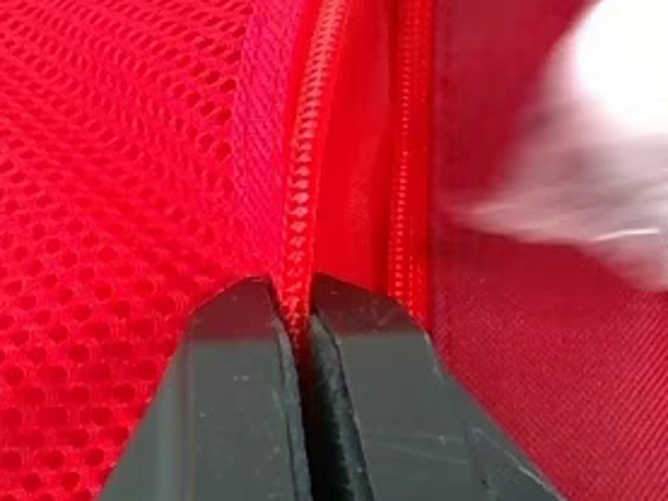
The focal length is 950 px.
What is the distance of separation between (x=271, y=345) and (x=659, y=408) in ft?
0.220

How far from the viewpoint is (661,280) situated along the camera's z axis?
5.14 inches

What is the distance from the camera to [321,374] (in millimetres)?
76

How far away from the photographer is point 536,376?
121mm

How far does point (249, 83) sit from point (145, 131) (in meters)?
0.015

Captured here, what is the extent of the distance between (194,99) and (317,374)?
5.4cm

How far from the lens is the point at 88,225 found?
0.115 metres

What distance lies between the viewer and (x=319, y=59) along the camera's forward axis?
110mm

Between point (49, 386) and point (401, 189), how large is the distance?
56 mm

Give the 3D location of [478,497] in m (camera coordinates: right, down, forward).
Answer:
(0.009, 0.016, 0.065)

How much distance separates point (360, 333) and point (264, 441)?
1.5cm

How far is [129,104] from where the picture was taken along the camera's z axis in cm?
12.3

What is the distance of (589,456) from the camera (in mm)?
120

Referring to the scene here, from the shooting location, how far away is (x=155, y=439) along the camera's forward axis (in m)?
0.067

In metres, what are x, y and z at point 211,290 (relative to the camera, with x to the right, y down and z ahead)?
(-0.014, 0.004, 0.107)

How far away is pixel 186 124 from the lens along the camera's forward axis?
0.385 feet

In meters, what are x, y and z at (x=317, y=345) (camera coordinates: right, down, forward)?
(-0.002, 0.008, 0.079)
